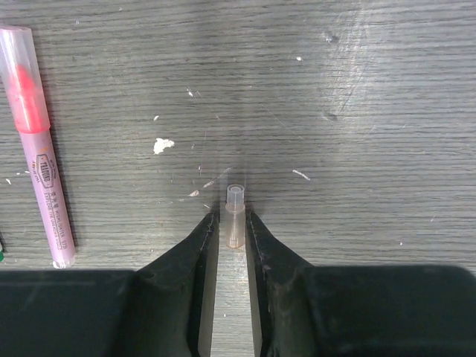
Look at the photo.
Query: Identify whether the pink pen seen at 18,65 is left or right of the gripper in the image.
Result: Left
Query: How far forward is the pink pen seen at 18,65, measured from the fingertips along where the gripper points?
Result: 0.8 inches
